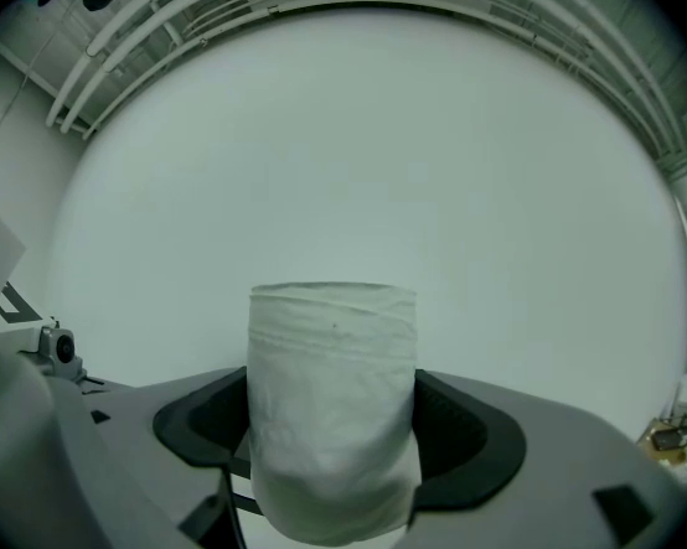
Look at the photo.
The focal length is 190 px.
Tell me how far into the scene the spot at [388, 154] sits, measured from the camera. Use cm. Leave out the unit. 23.4
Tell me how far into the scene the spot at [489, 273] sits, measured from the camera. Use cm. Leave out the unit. 19.8
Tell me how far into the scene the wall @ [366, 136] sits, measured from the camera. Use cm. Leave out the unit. 24.2
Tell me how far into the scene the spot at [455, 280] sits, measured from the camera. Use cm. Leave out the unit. 19.9
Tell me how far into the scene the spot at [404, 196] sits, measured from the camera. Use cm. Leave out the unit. 22.1
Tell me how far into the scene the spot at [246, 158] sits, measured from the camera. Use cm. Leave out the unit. 24.6
